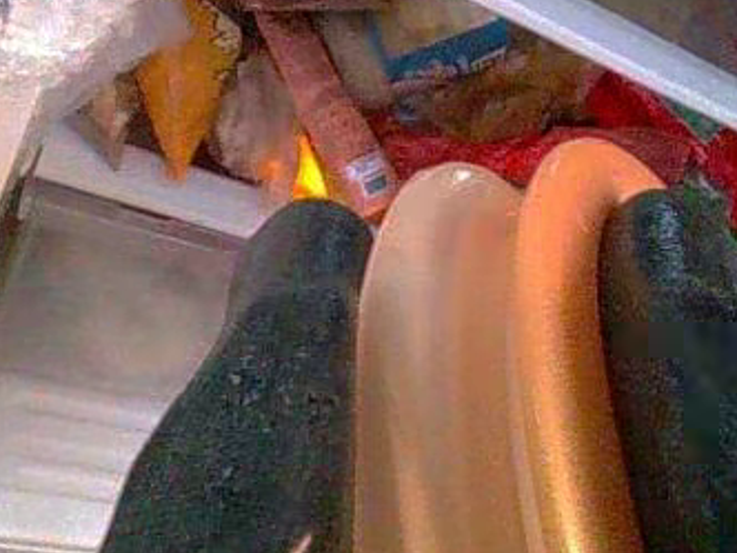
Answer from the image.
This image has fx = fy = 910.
Input: Can you tell if the spot at pixel 112,407 is closer to the camera than the spot at pixel 687,336? Write 1 for yes and 0 for no.
Output: 0
Input: From this vantage point, how far off is the point @ 522,438?
Output: 7.1 cm
Input: Is distance camera to the spot at pixel 604,56 smaller than 72 cm? Write 1 for yes and 0 for no.
Output: 1
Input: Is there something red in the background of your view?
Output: Yes, there is red material behind the gripper.
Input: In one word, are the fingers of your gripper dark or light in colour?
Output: Dark
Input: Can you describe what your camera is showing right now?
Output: I see two dark gripper fingers with a smooth beige and orange object between them, in front of a white-edged compartment filled with assorted colourful packages.
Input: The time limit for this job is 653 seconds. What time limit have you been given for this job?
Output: My time limit for this job is 653 seconds.
